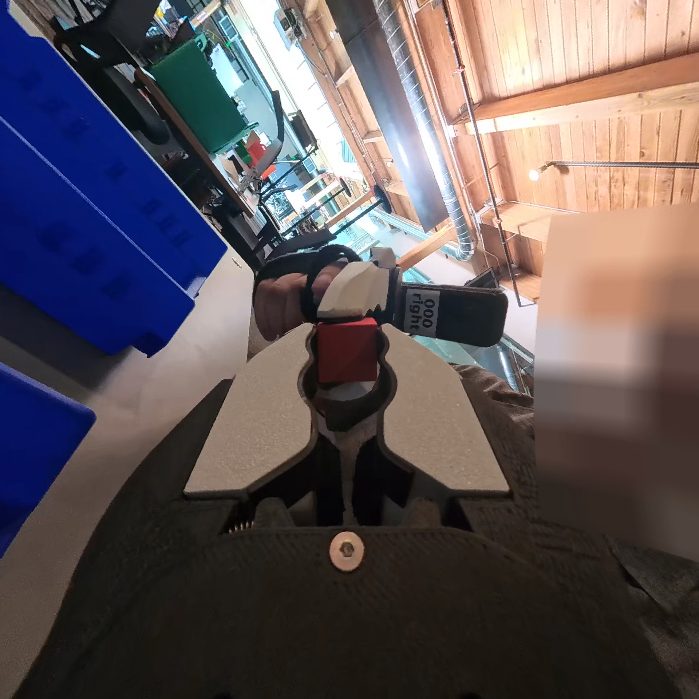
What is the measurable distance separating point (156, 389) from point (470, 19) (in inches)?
180.89

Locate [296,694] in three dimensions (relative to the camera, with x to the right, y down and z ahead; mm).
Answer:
(-7, 43, 36)

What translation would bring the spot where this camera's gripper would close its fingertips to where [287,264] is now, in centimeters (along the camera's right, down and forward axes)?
(-5.2, -6.2, 10.6)

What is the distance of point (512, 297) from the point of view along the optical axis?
435.7 cm

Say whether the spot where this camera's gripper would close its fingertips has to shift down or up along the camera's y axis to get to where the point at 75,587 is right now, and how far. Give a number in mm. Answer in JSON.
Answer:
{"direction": "down", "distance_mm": 49}

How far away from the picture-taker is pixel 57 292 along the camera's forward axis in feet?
0.749

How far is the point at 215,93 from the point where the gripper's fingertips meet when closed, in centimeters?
200.1

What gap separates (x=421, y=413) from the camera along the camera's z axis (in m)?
0.081

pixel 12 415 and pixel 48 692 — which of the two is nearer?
pixel 48 692

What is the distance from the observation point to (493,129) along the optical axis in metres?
3.099

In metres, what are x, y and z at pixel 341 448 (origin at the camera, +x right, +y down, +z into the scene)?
(-0.011, 0.134, 0.399)

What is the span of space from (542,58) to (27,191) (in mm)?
3973

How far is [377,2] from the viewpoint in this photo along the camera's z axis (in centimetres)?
278.6

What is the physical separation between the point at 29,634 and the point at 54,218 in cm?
23.8

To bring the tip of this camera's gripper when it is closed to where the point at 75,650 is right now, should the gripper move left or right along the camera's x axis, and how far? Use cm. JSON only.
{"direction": "left", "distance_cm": 3.9}

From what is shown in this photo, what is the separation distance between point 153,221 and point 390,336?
0.413 meters

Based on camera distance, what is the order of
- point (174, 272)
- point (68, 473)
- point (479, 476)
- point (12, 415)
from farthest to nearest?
point (174, 272) > point (68, 473) > point (12, 415) > point (479, 476)

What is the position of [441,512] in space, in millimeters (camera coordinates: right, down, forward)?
(20, 36, 64)

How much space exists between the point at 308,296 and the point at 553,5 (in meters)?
3.759

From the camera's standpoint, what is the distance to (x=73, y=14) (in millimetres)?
3229

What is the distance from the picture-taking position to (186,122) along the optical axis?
5.049 feet

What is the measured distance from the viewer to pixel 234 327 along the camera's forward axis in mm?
532

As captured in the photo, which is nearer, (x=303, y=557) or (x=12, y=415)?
(x=303, y=557)

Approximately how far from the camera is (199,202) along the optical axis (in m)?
2.600

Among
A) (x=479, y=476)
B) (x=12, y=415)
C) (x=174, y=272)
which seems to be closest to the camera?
(x=479, y=476)

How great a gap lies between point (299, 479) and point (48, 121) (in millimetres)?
480
